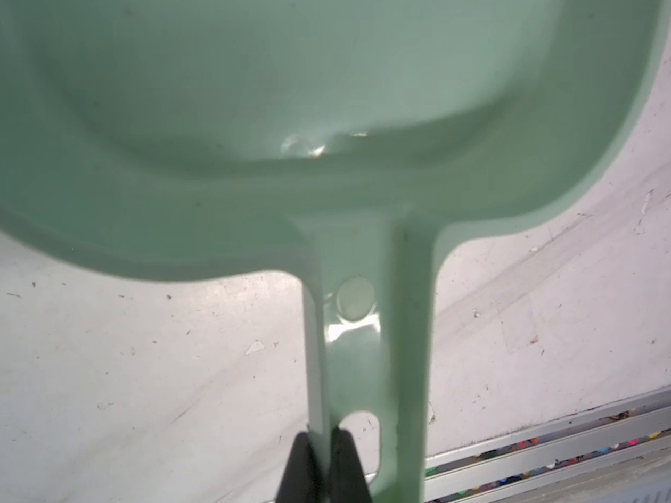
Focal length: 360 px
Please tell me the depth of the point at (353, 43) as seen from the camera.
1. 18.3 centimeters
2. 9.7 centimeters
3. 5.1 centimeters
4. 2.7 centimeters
2.

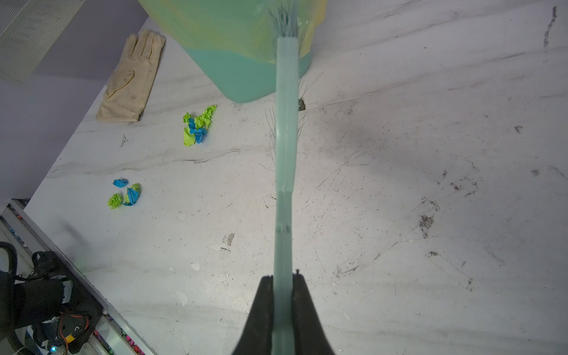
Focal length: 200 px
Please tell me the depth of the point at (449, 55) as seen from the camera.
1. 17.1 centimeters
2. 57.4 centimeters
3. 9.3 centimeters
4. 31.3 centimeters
4.

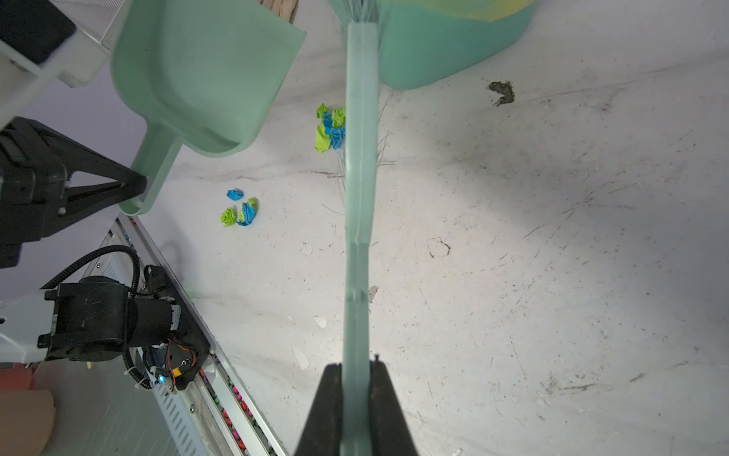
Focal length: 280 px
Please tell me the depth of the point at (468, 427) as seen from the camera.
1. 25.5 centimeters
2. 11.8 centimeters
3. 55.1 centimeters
1.

